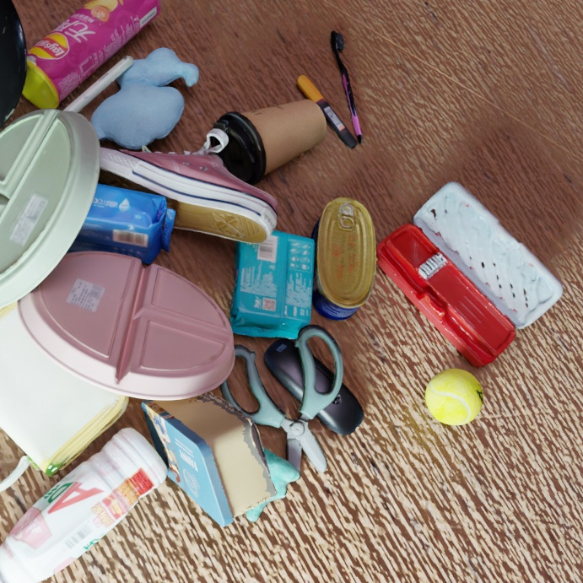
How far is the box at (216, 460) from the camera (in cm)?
73.6
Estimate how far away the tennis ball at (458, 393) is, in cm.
89.2
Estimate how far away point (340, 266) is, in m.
0.915
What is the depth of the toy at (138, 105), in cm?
96.2
